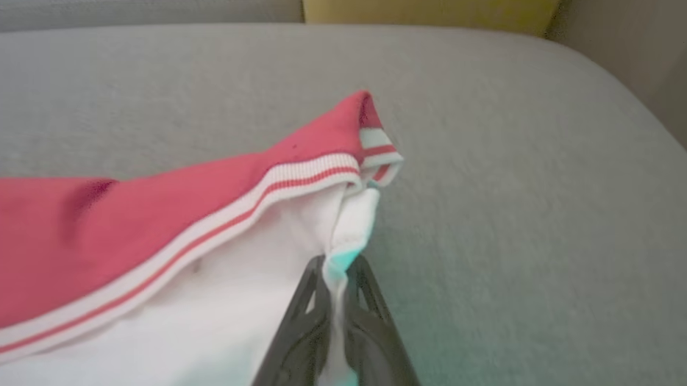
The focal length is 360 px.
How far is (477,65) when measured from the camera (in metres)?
0.32

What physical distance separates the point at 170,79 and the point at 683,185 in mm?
358

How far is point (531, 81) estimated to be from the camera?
12.25 inches

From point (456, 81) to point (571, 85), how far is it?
102mm

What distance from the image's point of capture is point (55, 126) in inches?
8.68

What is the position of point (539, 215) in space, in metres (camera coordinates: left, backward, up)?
(-0.111, -0.207, -0.013)

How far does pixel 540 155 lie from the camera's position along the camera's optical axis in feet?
0.80

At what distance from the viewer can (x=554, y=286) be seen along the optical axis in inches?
6.96

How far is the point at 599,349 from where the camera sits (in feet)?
0.51

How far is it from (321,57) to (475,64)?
12.9cm

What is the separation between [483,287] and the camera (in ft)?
0.56

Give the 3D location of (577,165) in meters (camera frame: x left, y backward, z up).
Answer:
(-0.152, -0.241, 0.017)

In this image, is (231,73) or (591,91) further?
(591,91)

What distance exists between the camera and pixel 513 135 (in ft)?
0.83

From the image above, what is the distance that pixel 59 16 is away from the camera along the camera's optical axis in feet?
1.45

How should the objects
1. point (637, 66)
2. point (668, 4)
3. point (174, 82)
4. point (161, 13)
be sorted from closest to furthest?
1. point (174, 82)
2. point (668, 4)
3. point (637, 66)
4. point (161, 13)

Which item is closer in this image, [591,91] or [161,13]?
[591,91]

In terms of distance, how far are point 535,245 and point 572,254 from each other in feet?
0.07

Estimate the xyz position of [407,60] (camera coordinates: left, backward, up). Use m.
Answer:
(-0.052, -0.313, 0.108)

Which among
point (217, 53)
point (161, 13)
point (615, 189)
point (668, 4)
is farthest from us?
point (161, 13)

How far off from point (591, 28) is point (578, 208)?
1.125 feet

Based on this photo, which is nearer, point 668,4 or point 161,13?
point 668,4

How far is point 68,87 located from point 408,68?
25.0cm
